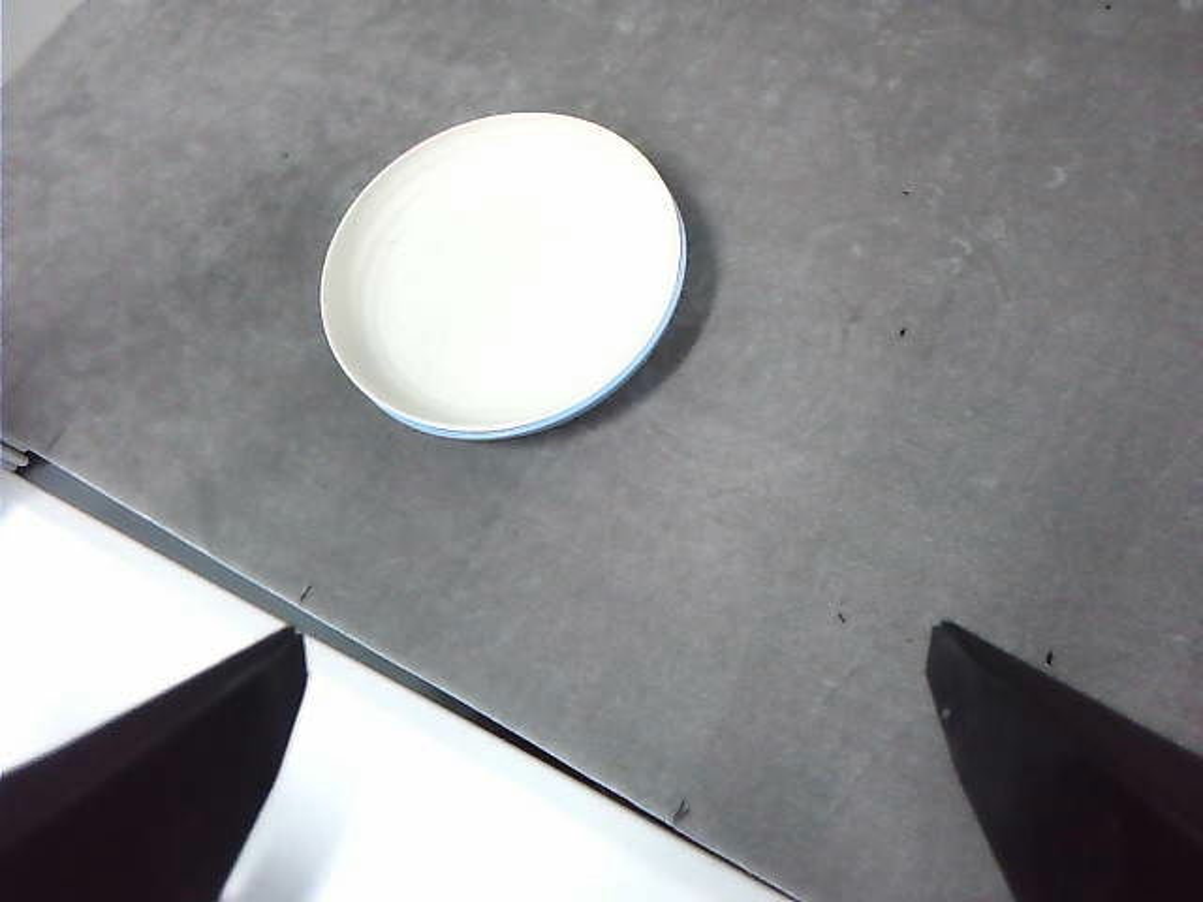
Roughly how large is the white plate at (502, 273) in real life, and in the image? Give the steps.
Physical size ≈ 20.0 cm
Edge pixels: (350, 378), (656, 173)
Apparent size = sqrt((656 - 350)^2 + (378 - 173)^2) = 368 px
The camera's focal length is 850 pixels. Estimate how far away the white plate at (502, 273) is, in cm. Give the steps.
Distance = focal length * physical size / apparent size = 850 * 20.0 / 368 = 46.2 cm
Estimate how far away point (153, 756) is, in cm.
8.8
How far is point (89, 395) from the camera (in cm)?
53.3
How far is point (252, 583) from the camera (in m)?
0.451
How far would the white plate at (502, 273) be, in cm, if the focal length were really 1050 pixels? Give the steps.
Distance = focal length * physical size / apparent size = 1050 * 20.0 / 368 = 57.1 cm
